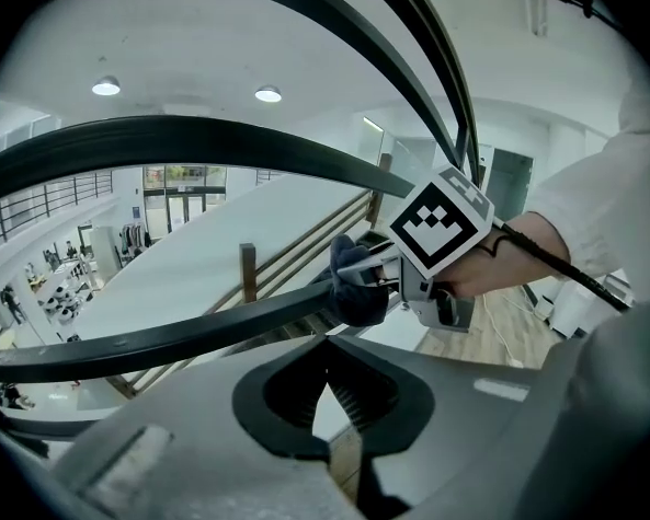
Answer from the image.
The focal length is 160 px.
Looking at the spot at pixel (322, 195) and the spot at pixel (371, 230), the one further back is the spot at pixel (371, 230).
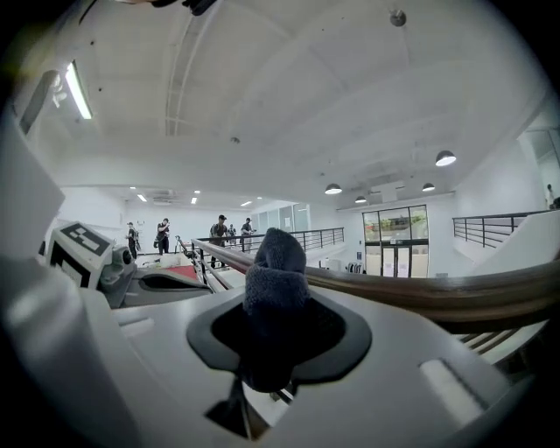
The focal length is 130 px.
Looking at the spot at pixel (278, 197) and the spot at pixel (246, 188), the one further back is the spot at pixel (278, 197).
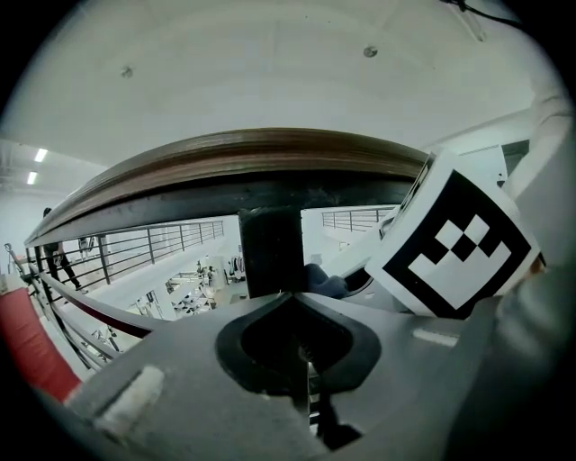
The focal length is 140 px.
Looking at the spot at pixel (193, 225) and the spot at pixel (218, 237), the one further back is the spot at pixel (218, 237).
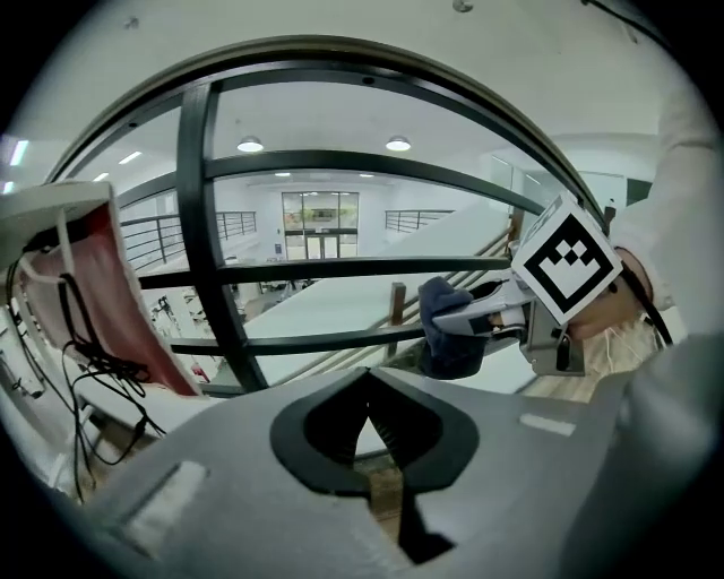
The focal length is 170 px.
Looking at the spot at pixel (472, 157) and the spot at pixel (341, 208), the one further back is the spot at pixel (341, 208).
